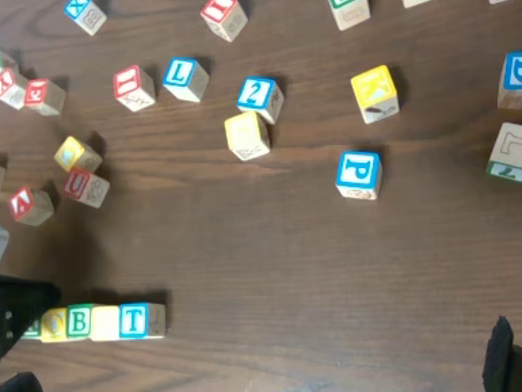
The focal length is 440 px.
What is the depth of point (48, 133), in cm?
51.7
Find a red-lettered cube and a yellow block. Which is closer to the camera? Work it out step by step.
Red-lettered cube: at (86, 189), depth ≈ 44.0 cm
Yellow block: at (374, 91), depth ≈ 35.2 cm
Depths: 35.2 < 44.0
Answer: yellow block
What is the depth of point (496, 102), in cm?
34.7
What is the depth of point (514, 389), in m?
0.084
